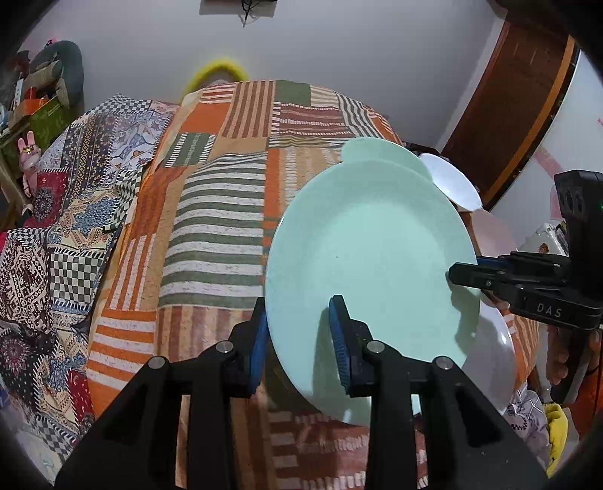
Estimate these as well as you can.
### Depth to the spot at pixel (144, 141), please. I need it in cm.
Looks like 47.5 cm.

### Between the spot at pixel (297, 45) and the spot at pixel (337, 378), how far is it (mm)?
It's about 1530 mm.

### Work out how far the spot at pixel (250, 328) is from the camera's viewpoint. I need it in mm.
About 92 mm from the camera.

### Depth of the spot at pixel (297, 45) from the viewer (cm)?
Maybe 99.5 cm.

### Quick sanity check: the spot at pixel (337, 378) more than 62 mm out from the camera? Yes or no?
yes

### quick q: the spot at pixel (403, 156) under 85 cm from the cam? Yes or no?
yes

